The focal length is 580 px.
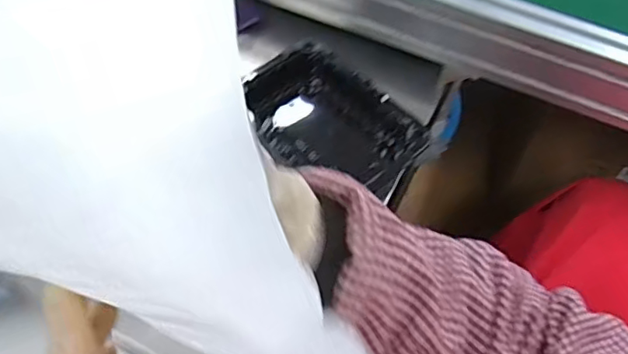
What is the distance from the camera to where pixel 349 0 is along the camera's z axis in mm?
589

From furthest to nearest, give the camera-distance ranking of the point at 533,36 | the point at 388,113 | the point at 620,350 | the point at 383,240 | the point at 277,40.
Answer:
the point at 277,40 > the point at 388,113 > the point at 533,36 > the point at 620,350 > the point at 383,240

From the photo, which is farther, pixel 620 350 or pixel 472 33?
pixel 472 33

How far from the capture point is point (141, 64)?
21.1cm

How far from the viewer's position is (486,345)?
0.288 m

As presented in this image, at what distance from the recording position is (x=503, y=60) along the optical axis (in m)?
0.557

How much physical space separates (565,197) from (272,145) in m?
0.313

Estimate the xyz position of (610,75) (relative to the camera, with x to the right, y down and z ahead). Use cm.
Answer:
(27.6, -9.4, 50.8)

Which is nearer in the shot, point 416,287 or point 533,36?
point 416,287

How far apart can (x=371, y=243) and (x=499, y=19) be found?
0.380m

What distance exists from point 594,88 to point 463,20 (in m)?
0.142

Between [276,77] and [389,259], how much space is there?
39.5 cm

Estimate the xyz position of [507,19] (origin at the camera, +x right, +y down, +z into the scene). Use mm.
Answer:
(184, -150, 530)

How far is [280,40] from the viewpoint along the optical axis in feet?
2.175

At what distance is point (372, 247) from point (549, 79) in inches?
15.70

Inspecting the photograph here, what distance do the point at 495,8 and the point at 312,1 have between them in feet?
0.633

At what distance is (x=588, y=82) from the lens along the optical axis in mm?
529

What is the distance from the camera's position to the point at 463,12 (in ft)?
1.783

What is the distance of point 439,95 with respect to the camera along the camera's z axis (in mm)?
625

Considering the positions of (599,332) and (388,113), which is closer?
(599,332)

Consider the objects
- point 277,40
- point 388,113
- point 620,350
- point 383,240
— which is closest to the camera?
point 383,240

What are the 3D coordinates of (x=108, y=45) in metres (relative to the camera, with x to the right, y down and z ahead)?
(-0.070, -0.045, 0.204)

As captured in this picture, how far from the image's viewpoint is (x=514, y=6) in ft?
1.745
